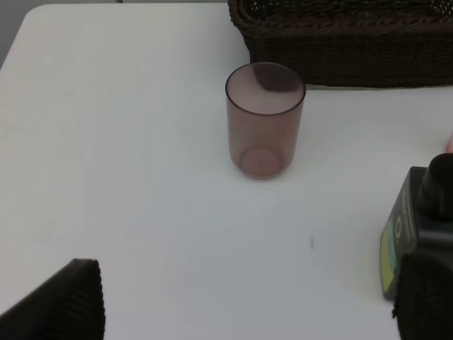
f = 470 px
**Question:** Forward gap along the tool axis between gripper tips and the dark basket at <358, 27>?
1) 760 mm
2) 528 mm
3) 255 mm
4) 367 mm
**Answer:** 4

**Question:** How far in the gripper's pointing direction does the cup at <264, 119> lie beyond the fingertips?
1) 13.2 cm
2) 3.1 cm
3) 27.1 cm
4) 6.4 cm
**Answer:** 3

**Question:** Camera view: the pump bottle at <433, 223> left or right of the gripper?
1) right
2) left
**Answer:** 1

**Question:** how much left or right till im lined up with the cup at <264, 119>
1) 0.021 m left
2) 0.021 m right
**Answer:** 2

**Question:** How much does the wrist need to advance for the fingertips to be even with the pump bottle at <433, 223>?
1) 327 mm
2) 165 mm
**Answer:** 2

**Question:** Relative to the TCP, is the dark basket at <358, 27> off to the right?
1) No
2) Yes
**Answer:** 2

